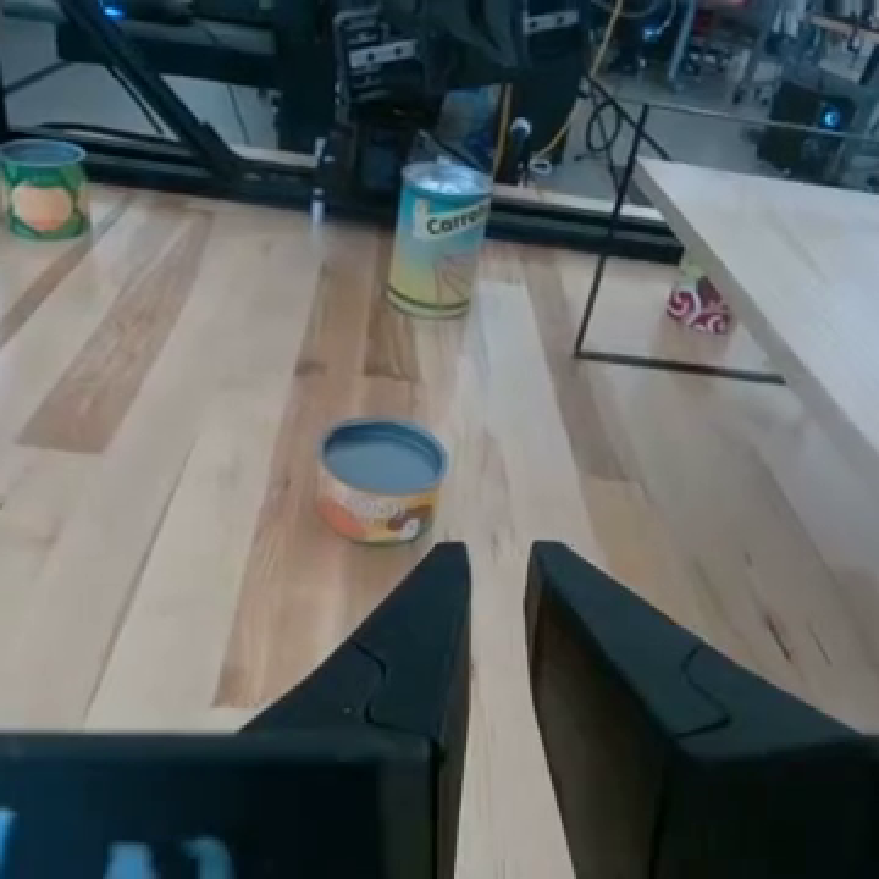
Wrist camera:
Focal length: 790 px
Looking down the gripper's axis, the fingertips are behind the yellow-orange can at (384, 455) by 10.7 inches.
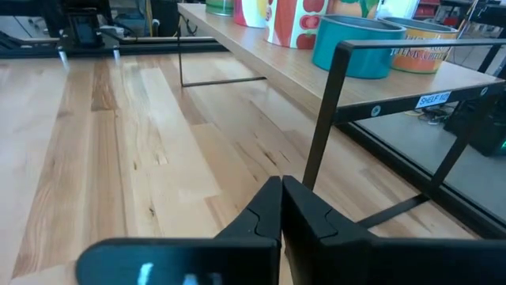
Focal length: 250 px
Looking down the gripper's axis, the fingertips are behind the small teal can at (341, 28) by 3.6 inches.
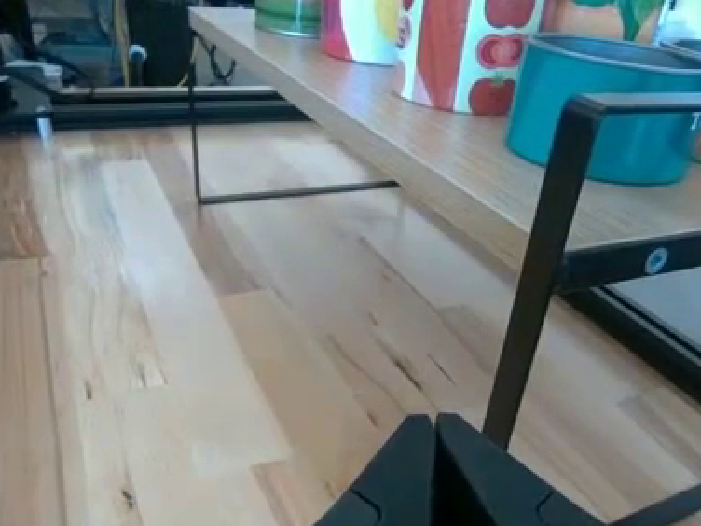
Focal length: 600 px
Looking down the gripper's axis, the fingertips are behind the small teal can at (573, 66) by 3.7 inches.
